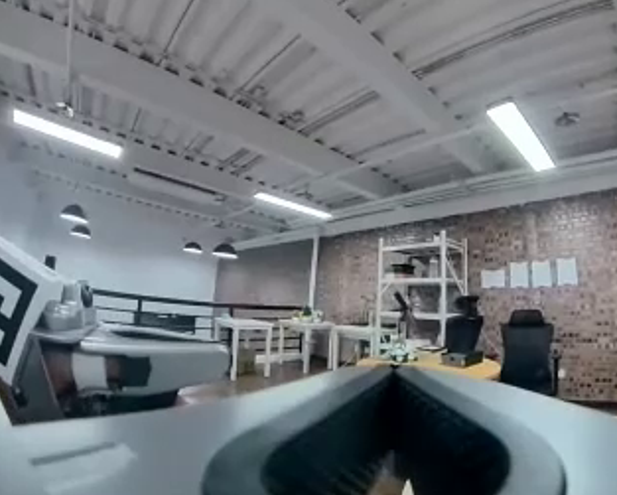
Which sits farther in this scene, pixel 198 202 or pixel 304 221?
pixel 304 221

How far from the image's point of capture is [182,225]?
19.277ft

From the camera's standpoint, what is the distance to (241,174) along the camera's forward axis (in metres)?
4.740

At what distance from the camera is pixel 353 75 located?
2189mm

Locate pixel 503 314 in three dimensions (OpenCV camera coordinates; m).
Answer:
(2.184, 0.836, 2.878)

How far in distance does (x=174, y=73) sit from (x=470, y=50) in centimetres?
251.6

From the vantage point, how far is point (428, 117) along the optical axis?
2101 mm

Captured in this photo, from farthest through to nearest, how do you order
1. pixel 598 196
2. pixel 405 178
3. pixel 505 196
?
1. pixel 405 178
2. pixel 505 196
3. pixel 598 196

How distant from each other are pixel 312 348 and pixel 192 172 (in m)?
3.522

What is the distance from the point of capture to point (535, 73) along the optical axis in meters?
1.610

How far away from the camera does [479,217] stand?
327.8 cm

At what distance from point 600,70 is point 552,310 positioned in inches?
96.10

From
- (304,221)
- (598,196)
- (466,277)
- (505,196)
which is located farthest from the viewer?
(304,221)

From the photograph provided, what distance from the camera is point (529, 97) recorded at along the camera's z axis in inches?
74.25

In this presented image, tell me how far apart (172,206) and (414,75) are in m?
4.683

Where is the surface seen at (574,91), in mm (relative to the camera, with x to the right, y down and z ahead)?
(2170, -1327, 1611)

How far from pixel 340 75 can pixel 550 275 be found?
116.57 inches

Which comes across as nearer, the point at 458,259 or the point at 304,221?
the point at 458,259

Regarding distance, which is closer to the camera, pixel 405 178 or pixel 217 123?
pixel 217 123

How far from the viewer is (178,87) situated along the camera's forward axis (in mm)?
2486

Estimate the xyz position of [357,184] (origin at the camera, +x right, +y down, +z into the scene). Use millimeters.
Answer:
(626, -829, 3793)

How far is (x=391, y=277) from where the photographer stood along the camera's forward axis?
360.4cm

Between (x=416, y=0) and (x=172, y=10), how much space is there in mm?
1694
